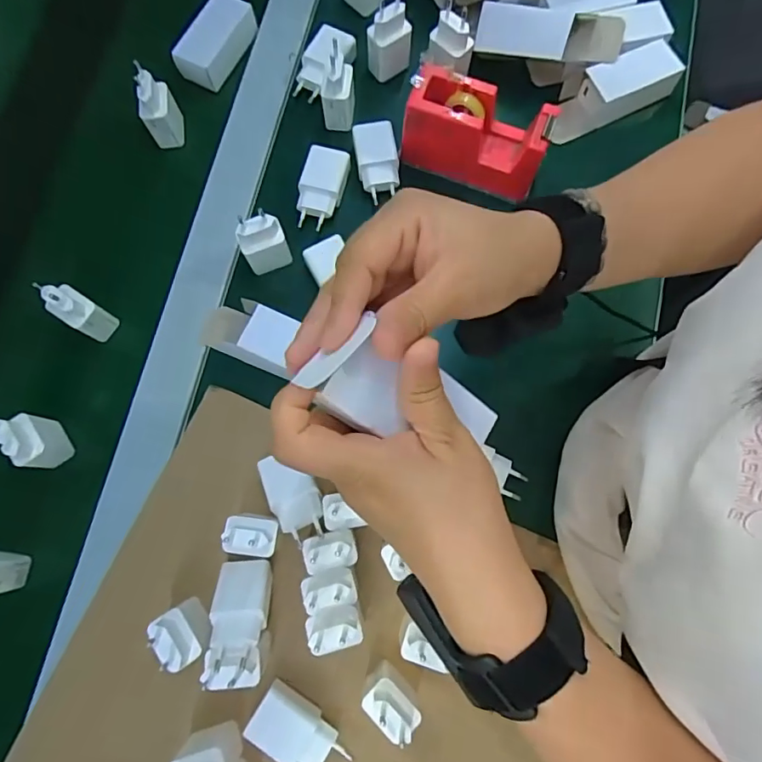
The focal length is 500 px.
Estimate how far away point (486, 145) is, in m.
0.45
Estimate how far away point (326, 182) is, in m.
0.47
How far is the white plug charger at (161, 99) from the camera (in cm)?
49.7
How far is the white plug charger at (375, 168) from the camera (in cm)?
49.5
